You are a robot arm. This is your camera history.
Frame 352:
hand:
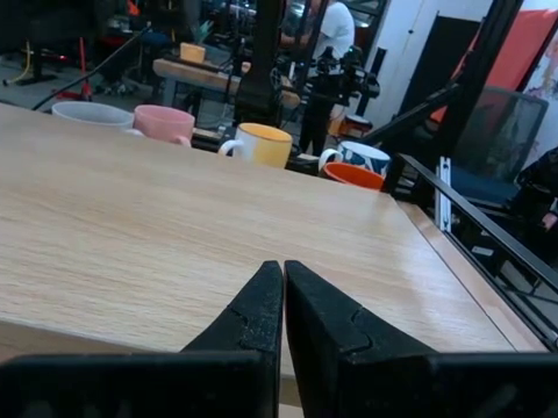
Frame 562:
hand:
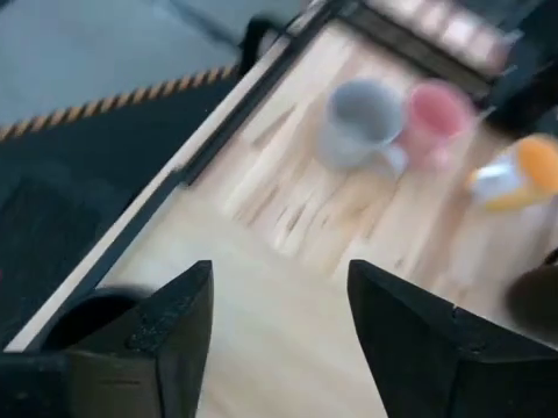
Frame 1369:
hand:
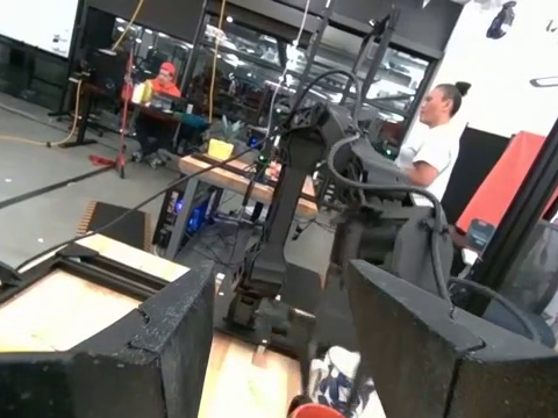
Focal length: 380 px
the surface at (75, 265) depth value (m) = 0.69
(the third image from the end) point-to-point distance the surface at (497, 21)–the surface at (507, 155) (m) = 2.76
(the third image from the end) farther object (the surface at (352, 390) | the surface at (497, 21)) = surface at (497, 21)
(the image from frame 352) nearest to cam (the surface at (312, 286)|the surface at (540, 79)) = surface at (312, 286)
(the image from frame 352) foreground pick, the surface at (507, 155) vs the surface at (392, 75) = surface at (507, 155)
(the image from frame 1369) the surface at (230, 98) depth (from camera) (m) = 4.77
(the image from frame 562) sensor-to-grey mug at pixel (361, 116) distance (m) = 0.59
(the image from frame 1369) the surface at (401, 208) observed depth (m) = 0.45
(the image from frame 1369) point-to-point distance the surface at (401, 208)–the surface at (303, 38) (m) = 4.80
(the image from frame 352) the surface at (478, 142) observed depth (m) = 3.13
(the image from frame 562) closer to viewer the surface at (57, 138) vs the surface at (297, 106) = surface at (297, 106)
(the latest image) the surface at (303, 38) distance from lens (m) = 4.74
